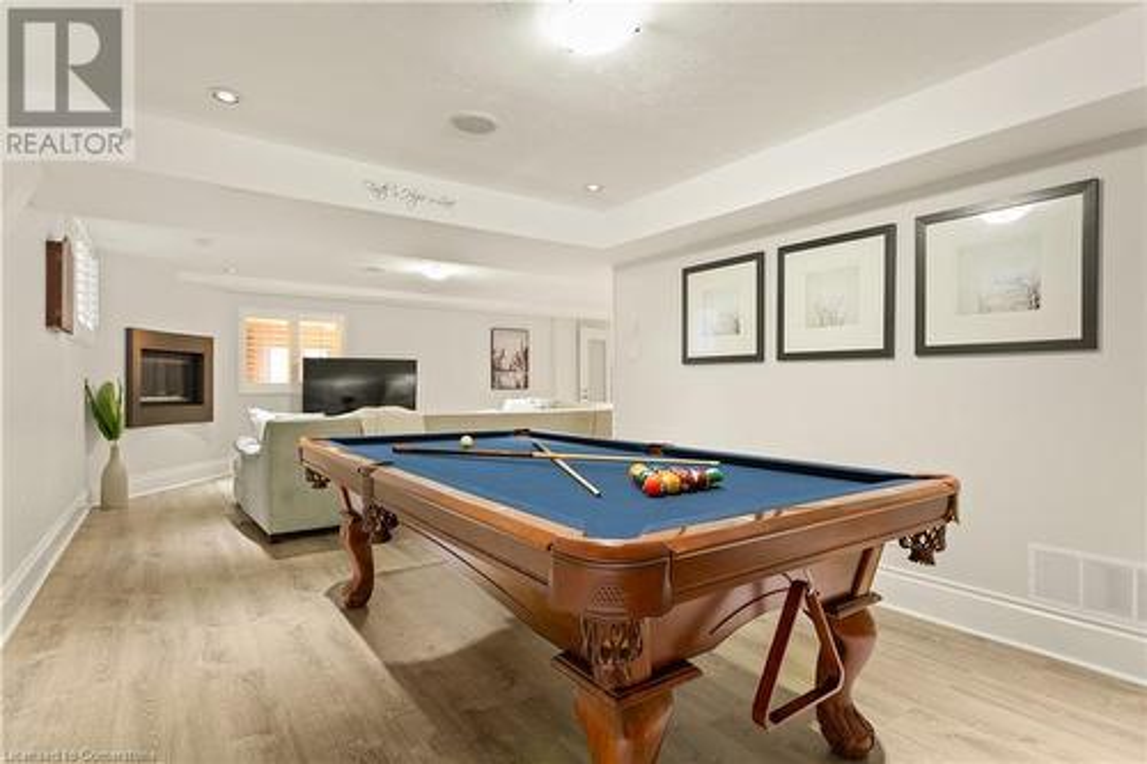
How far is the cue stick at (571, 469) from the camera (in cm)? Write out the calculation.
Edges: (534, 441), (601, 497)
Physical size ≈ 28.0 cm
Apparent size = √((601 - 534)² + (497 - 441)²) = 87 px
Focal length ≈ 600 px
Depth = focal length × physical size / apparent size = 600 × 28.0 / 87 = 193.1 cm
